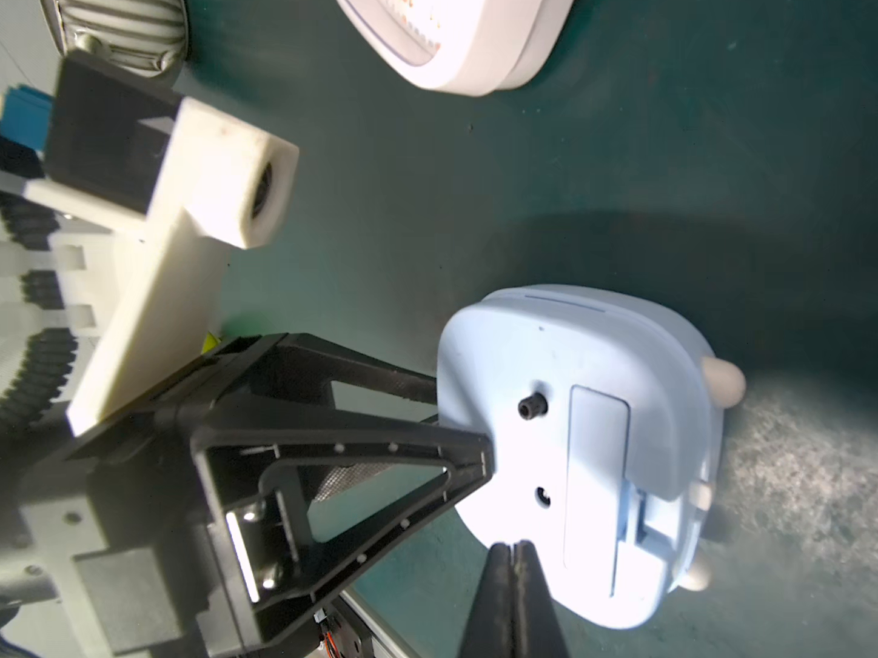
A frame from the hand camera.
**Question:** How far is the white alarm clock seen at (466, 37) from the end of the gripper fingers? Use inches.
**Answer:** 5.0

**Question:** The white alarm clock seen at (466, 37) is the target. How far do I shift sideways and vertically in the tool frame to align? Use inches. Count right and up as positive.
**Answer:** [-0.4, 4.2]

